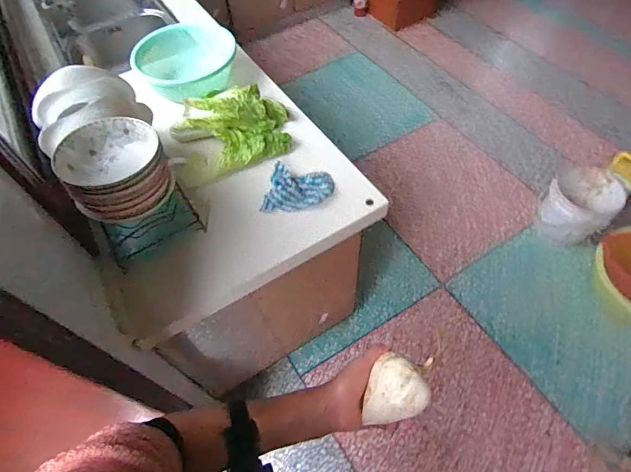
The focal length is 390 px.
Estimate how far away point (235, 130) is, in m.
0.95
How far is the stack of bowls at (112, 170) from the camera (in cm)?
75.3
